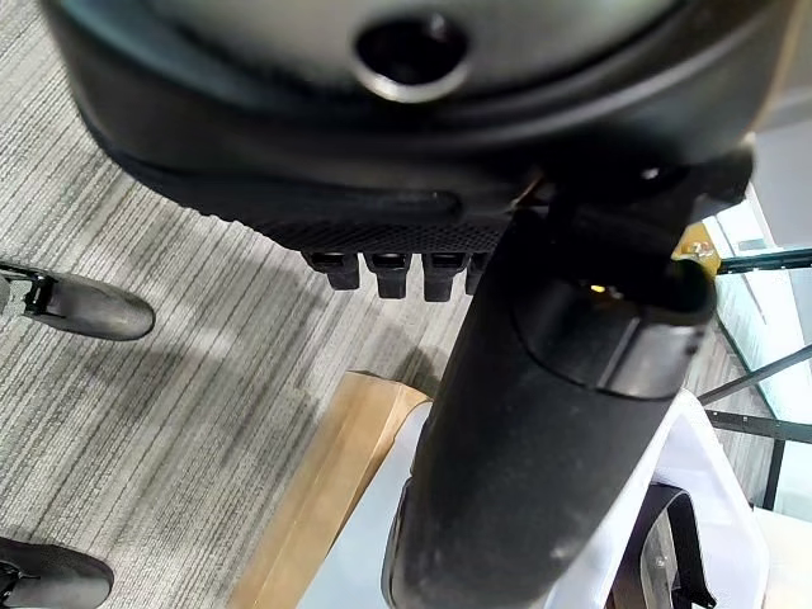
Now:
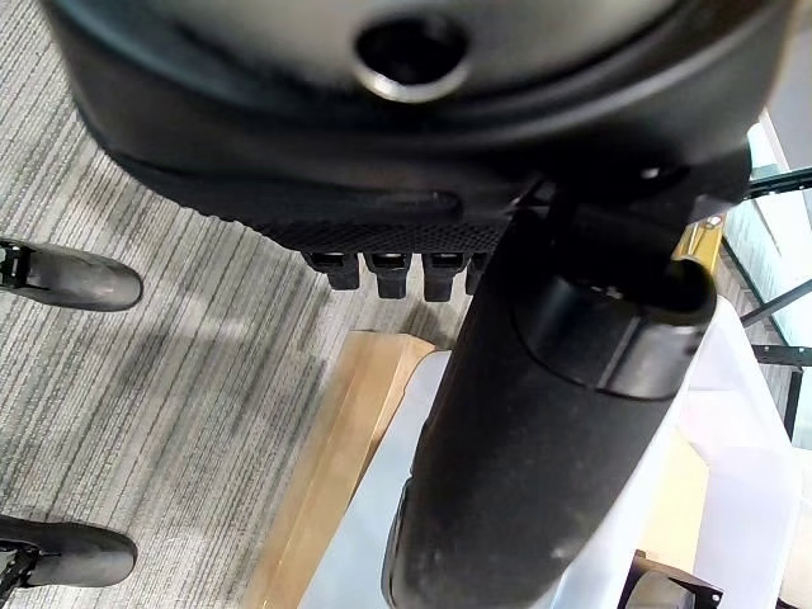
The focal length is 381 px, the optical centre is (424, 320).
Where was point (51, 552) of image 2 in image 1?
[30, 574]
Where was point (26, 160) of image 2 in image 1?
[60, 195]
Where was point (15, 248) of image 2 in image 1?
[40, 277]
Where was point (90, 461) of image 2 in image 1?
[80, 484]
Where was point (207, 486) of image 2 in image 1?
[190, 517]
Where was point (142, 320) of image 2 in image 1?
[149, 350]
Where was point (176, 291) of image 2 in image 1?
[186, 325]
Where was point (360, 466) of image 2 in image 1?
[344, 510]
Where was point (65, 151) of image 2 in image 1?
[98, 190]
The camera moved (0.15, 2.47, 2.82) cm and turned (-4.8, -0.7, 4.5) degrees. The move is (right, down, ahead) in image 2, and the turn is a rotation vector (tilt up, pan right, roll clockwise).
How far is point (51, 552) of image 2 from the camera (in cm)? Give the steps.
Match in image 1: (30, 574)
Lens distortion: too large to triangulate
Depth by eye ~ 40.9 cm
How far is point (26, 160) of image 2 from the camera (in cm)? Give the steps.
Match in image 1: (60, 195)
Lens distortion: too large to triangulate
Depth by eye ~ 39.8 cm
